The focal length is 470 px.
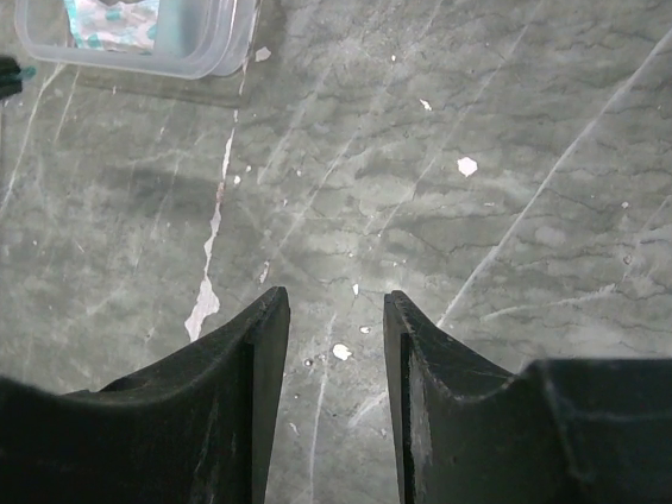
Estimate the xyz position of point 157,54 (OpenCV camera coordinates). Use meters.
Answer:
(-0.092, -0.102, 0.242)

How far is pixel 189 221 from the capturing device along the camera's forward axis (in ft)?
0.805

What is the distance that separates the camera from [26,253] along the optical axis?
0.319 metres

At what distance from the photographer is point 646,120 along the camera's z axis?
0.147 meters

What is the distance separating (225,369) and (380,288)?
0.384 feet

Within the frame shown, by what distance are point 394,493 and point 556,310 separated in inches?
4.05

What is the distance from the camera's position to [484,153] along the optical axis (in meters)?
0.172

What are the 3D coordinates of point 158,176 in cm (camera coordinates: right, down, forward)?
(-9.6, -4.1, 25.5)

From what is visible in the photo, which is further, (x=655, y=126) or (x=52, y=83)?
(x=52, y=83)

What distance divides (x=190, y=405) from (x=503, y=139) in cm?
14.6

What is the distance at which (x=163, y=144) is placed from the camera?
252 millimetres

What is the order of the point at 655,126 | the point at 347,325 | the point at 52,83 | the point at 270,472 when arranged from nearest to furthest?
1. the point at 655,126
2. the point at 347,325
3. the point at 270,472
4. the point at 52,83

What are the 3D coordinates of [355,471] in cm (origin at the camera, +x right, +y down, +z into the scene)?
(0.8, 9.6, 20.6)

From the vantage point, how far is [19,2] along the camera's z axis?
0.294 m

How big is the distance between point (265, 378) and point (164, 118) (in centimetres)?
18.5

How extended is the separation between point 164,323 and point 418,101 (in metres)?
0.177

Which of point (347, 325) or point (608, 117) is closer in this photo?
point (608, 117)

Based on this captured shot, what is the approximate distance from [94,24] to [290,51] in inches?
4.98

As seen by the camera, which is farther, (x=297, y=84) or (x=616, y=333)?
(x=297, y=84)

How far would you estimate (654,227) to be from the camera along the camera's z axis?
0.482 ft

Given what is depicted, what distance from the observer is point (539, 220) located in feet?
0.538

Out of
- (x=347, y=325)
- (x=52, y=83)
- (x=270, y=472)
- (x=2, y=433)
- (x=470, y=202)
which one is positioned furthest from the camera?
(x=52, y=83)

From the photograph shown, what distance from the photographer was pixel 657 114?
145 mm
